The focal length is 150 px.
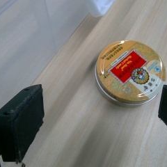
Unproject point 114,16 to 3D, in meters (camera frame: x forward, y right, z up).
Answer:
(0.211, 0.044, 0.095)

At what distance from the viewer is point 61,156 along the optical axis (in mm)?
139

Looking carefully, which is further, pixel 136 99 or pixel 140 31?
pixel 140 31

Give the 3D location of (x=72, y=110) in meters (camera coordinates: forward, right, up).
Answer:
(0.156, -0.011, -0.028)

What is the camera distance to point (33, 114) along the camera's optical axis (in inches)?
3.21

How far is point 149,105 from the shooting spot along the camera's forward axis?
0.524ft

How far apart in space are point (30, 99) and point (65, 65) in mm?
102

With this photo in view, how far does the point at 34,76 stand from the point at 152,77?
12.3cm

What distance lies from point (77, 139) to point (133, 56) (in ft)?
0.33

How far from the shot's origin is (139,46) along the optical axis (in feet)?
0.53

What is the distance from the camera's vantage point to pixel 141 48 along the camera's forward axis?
0.16 meters

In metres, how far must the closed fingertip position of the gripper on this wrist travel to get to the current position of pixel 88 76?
0.06

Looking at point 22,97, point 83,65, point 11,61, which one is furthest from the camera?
point 83,65

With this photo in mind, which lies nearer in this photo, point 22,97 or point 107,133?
point 22,97

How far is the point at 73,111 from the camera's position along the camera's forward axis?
15.6 centimetres

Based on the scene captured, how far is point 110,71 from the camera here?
0.15 m

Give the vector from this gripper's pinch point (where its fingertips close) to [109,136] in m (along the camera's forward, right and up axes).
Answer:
(0.034, 0.012, -0.044)

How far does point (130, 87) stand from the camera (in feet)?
0.47

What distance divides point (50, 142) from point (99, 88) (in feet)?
0.23

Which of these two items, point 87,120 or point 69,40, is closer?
point 87,120

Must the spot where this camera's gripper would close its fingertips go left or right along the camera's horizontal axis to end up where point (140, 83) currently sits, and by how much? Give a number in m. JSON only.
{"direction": "right", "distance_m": 0.042}

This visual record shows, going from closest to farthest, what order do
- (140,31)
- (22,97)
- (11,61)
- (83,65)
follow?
(22,97) < (11,61) < (83,65) < (140,31)

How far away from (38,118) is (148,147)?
4.45 inches

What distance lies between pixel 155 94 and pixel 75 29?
0.419 ft

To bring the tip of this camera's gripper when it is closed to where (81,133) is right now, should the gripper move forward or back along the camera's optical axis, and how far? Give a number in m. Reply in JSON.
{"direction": "forward", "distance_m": 0.034}

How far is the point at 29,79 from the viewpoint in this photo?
16.3cm

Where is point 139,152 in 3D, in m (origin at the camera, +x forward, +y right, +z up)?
(0.141, 0.053, -0.066)
